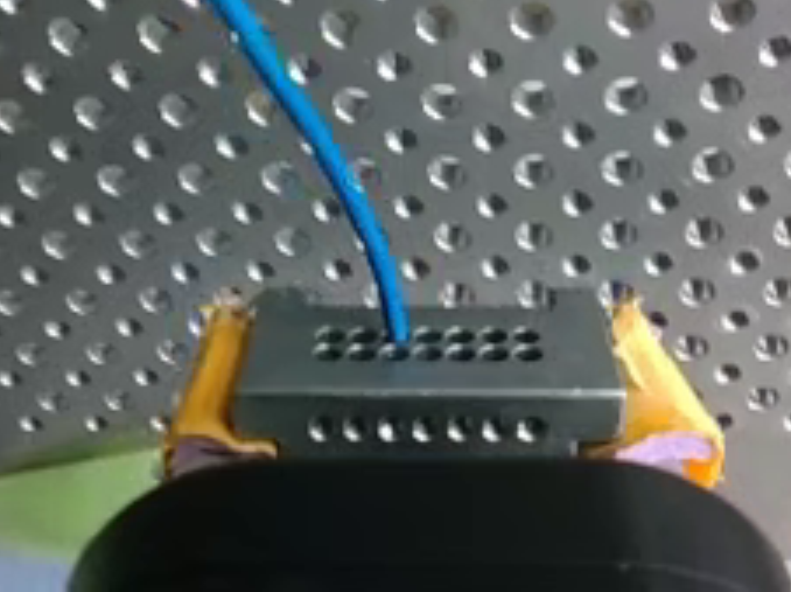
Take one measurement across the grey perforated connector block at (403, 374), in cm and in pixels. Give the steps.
Physical size ≈ 4.0 cm
Endpoints: (239, 374), (617, 374)
Size in pixels = 617 - 239 = 378 px
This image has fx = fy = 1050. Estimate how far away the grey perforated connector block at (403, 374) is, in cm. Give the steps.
Depth = focal length × physical size / size in pixels = 1050 × 4.0 / 378 = 11.1 cm
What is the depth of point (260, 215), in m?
0.262
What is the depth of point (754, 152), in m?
0.238
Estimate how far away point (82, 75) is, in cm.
23.7
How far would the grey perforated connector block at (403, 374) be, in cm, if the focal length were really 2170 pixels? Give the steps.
Depth = focal length × physical size / size in pixels = 2170 × 4.0 / 378 = 23.0 cm
